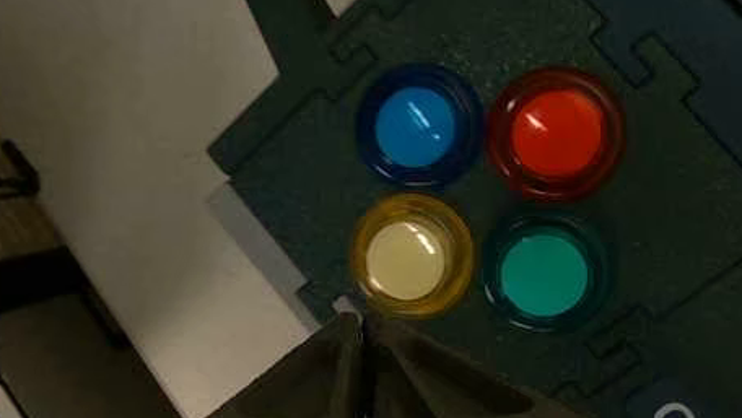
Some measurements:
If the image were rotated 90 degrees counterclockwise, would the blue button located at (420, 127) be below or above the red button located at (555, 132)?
below
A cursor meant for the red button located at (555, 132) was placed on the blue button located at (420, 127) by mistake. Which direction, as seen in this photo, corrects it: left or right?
right
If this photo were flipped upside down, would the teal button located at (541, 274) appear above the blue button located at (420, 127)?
yes
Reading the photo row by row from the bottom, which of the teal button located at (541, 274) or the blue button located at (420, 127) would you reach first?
the teal button
